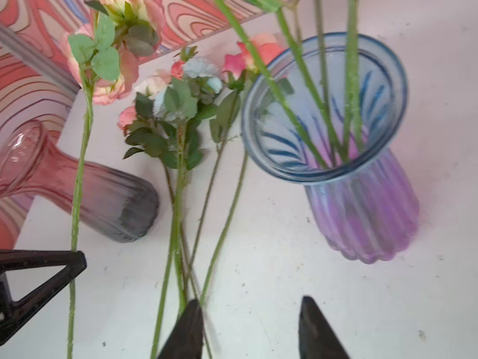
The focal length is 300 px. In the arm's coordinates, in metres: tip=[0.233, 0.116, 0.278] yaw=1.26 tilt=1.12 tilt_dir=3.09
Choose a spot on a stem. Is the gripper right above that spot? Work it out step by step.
Stem: pixel (222, 238)
Going straight down, the gripper lands at: (366, 339)
Offset right in the picture ~ -0.168 m
Offset up in the picture ~ 0.117 m
Picture right, in the arm's axes = (cos(yaw), sin(yaw)) = (cos(1.26), sin(1.26)) = (0.306, 0.952)
Picture up, in the arm's axes = (-sin(yaw), cos(yaw)) = (-0.952, 0.306)
Move = offset right * picture right + offset up * picture up = -0.168 * (0.306, 0.952) + 0.117 * (-0.952, 0.306) = (-0.163, -0.124) m
Goal = tip + move = (0.233, 0.116) + (-0.163, -0.124) = (0.070, -0.008) m
Distance to move = sqrt((-0.163)**2 + (-0.124)**2) = 0.205 m
Lined up (within 0.02 m)? 0.205 >= 0.02, so no
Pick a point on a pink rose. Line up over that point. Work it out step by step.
Pink rose: pixel (122, 87)
Going straight down, the gripper lands at: (366, 339)
Offset right in the picture ~ -0.153 m
Offset up in the picture ~ 0.196 m
Picture right, in the arm's axes = (cos(yaw), sin(yaw)) = (cos(1.26), sin(1.26)) = (0.306, 0.952)
Picture up, in the arm's axes = (-sin(yaw), cos(yaw)) = (-0.952, 0.306)
Move = offset right * picture right + offset up * picture up = -0.153 * (0.306, 0.952) + 0.196 * (-0.952, 0.306) = (-0.233, -0.086) m
Goal = tip + move = (0.233, 0.116) + (-0.233, -0.086) = (0.000, 0.030) m
Distance to move = sqrt((-0.233)**2 + (-0.086)**2) = 0.248 m
Lined up before moving (within 0.02 m)? 0.248 >= 0.02, so no
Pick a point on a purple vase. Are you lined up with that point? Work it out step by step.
Purple vase: pixel (363, 199)
Going straight down, the gripper lands at: (366, 339)
Offset right in the picture ~ 0.035 m
Offset up in the picture ~ 0.077 m
Picture right, in the arm's axes = (cos(yaw), sin(yaw)) = (cos(1.26), sin(1.26)) = (0.306, 0.952)
Picture up, in the arm's axes = (-sin(yaw), cos(yaw)) = (-0.952, 0.306)
Move = offset right * picture right + offset up * picture up = 0.035 * (0.306, 0.952) + 0.077 * (-0.952, 0.306) = (-0.063, 0.057) m
Goal = tip + move = (0.233, 0.116) + (-0.063, 0.057) = (0.170, 0.173) m
Distance to move = sqrt((-0.063)**2 + 0.057**2) = 0.085 m
Lined up (within 0.02 m)? 0.085 >= 0.02, so no
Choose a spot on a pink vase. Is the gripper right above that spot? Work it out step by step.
Pink vase: pixel (119, 205)
Going straight down, the gripper lands at: (366, 339)
Offset right in the picture ~ -0.303 m
Offset up in the picture ~ 0.164 m
Picture right, in the arm's axes = (cos(yaw), sin(yaw)) = (cos(1.26), sin(1.26)) = (0.306, 0.952)
Picture up, in the arm's axes = (-sin(yaw), cos(yaw)) = (-0.952, 0.306)
Move = offset right * picture right + offset up * picture up = -0.303 * (0.306, 0.952) + 0.164 * (-0.952, 0.306) = (-0.249, -0.238) m
Goal = tip + move = (0.233, 0.116) + (-0.249, -0.238) = (-0.016, -0.122) m
Distance to move = sqrt((-0.249)**2 + (-0.238)**2) = 0.344 m
Lined up (within 0.02 m)? 0.344 >= 0.02, so no
